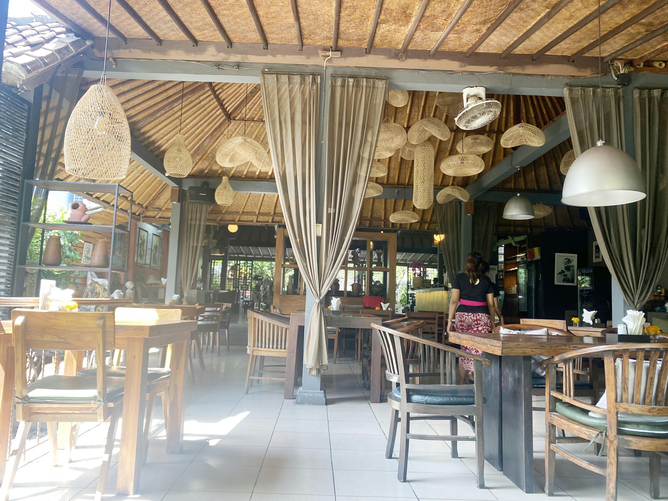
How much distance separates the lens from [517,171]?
8.95 metres

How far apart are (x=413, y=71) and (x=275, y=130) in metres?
1.69

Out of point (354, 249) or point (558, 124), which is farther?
point (354, 249)

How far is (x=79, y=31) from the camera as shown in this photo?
4770mm

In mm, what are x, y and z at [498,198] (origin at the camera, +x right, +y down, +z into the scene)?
(3639, -1153, 10047)

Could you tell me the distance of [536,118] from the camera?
7719 millimetres

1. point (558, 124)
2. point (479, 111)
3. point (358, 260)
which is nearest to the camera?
point (479, 111)

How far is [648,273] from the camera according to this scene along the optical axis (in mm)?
4816

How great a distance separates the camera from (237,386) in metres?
5.34

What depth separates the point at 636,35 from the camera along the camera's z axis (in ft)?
15.1

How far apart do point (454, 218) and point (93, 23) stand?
25.5 feet

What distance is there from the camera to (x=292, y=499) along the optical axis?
7.97ft

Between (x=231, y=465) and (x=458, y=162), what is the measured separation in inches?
188

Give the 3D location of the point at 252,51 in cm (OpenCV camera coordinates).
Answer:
(-90, -221, 505)

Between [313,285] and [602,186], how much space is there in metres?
2.84

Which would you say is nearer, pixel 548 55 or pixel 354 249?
pixel 548 55

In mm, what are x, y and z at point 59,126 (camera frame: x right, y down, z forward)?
(-3044, -1368, 5043)

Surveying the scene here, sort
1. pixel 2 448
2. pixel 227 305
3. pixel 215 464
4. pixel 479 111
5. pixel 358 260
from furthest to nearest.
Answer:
pixel 358 260
pixel 227 305
pixel 479 111
pixel 215 464
pixel 2 448

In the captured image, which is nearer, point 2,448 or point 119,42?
point 2,448

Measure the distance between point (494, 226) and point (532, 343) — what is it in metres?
8.09

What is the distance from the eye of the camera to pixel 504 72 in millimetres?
5125

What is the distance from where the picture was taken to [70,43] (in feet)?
15.4

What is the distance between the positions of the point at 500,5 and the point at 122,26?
3754 mm
